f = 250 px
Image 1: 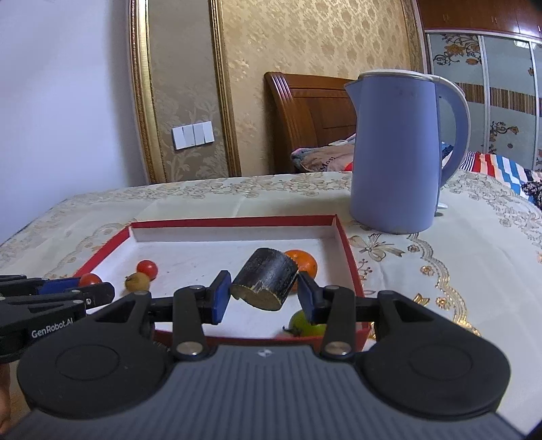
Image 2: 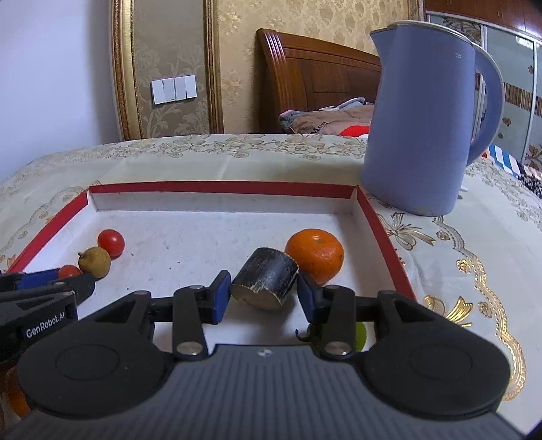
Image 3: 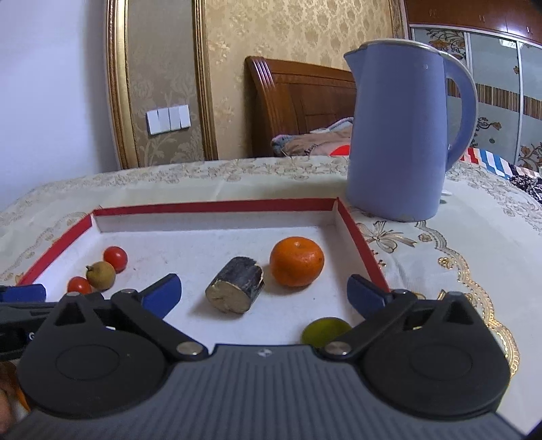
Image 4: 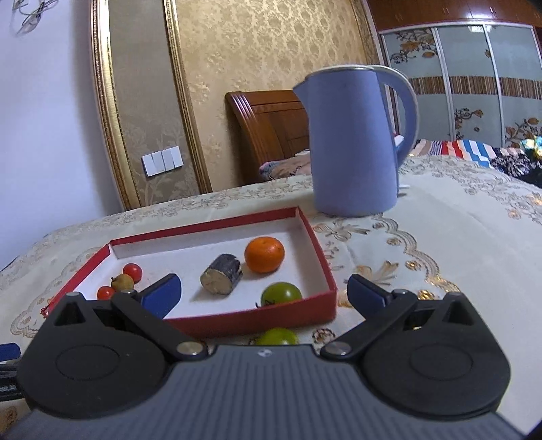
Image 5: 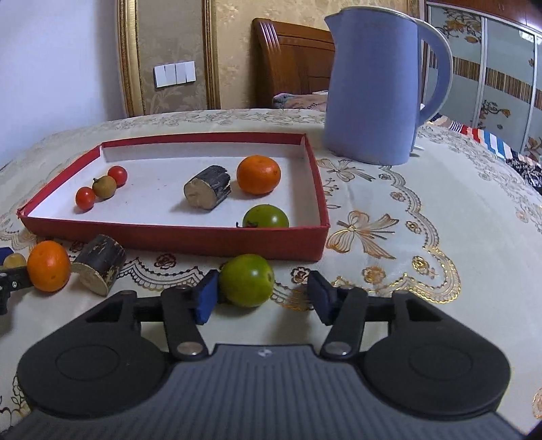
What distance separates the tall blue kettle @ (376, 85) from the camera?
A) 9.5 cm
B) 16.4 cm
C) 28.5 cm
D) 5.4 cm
C
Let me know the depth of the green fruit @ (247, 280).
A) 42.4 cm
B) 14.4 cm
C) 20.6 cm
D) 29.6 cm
B
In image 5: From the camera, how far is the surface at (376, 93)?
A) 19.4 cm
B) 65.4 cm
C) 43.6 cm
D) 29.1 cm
D
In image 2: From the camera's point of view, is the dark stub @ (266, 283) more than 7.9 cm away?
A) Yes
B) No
A
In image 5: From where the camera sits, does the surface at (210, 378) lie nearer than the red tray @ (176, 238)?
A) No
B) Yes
B
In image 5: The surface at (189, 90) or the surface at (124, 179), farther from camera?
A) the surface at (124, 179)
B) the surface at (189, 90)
B
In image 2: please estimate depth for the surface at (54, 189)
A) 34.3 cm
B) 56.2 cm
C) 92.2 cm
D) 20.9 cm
A
